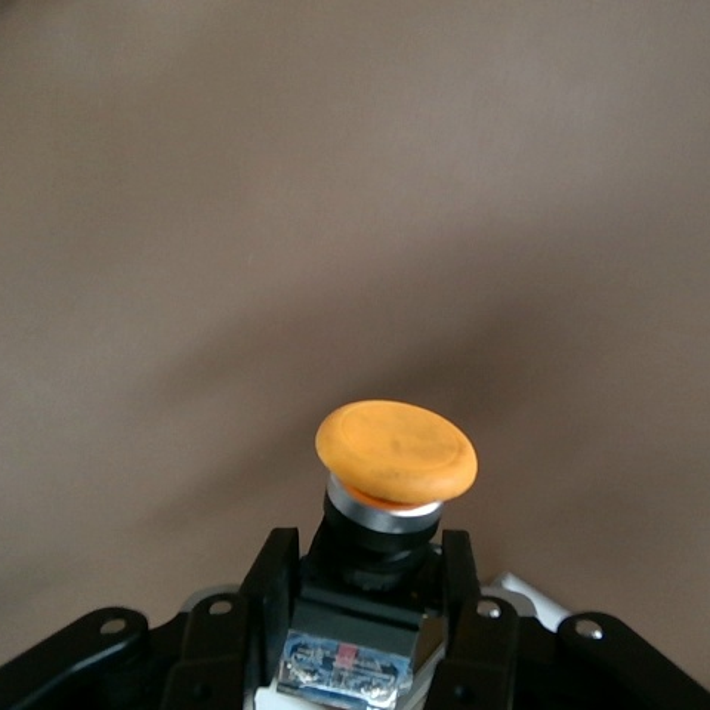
[request] Determine whether the orange-capped button at x=395, y=451 is narrower than 51 millimeters.
[reply] yep
[request] Can you tell how far the orange-capped button at x=395, y=451 is from the camera, in millimetres? Just the number.
[reply] 134
